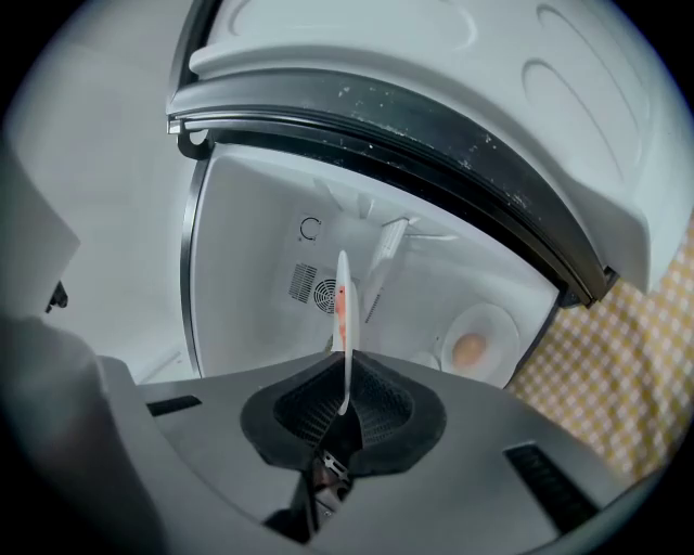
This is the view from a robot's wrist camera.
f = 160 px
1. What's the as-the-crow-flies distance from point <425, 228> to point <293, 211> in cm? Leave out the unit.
25.6
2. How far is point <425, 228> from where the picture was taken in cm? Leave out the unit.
14.6
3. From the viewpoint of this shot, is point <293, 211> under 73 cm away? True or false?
true
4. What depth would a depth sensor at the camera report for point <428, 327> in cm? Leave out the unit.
34.7
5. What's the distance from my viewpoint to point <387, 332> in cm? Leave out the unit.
36.4
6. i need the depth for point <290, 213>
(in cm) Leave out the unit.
30.0
